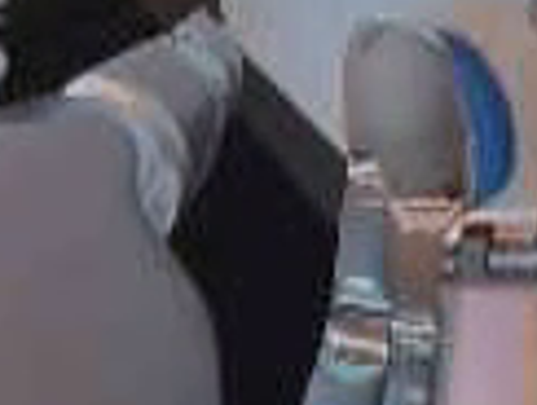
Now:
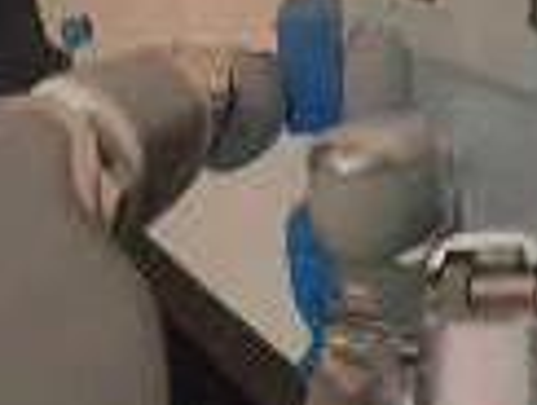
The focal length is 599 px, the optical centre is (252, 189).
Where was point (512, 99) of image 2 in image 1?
out of view
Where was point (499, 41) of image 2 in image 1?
out of view
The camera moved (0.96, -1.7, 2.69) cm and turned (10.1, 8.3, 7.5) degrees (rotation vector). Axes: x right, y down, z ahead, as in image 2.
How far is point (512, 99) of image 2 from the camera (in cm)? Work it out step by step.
Match in image 1: out of view, so can't triangulate
Estimated depth ≈ 14.4 cm
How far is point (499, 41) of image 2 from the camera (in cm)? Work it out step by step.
Match in image 1: out of view, so can't triangulate
Estimated depth ≈ 13.3 cm
